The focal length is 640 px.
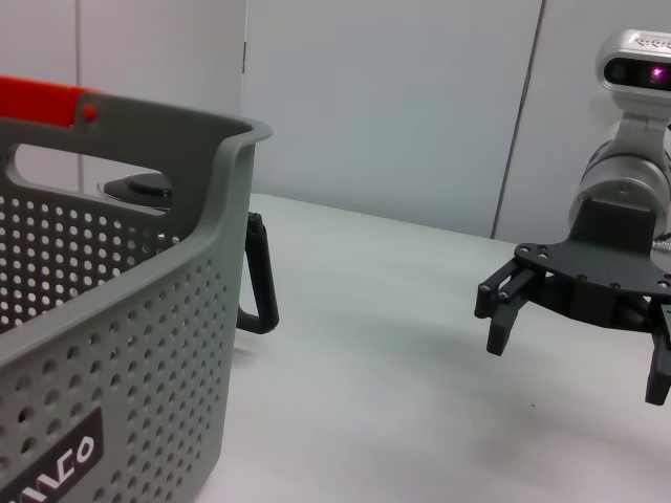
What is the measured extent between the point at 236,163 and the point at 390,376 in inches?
10.52

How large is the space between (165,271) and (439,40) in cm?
71.4

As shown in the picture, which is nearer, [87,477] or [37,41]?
[87,477]

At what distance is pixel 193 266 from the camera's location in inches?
10.30

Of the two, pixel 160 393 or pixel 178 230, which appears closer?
pixel 160 393

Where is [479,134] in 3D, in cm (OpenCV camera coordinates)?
(20.6, -16.7, 87.8)

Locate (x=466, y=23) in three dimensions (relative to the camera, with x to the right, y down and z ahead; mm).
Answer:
(177, -301, 832)

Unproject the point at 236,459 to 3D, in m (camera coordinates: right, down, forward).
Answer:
(-0.054, 0.119, 0.376)

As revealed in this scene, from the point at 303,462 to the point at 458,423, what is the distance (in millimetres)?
118

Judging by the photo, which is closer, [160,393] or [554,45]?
[160,393]

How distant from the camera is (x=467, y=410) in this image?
1.488 ft

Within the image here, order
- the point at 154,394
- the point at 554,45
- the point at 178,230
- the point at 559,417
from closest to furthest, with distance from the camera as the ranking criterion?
the point at 154,394, the point at 178,230, the point at 559,417, the point at 554,45

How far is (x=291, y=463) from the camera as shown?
1.239 feet

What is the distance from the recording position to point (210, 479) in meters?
0.358

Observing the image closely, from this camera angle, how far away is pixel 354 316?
0.580m

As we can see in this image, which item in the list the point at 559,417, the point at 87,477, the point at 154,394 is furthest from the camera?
the point at 559,417

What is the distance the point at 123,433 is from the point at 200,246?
0.245 feet

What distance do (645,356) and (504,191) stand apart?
373mm

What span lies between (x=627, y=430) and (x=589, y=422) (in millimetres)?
26

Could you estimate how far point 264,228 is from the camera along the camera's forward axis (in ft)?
1.511

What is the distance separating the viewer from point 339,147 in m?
0.923

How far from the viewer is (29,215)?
0.392m

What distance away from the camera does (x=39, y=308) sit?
1.337 ft
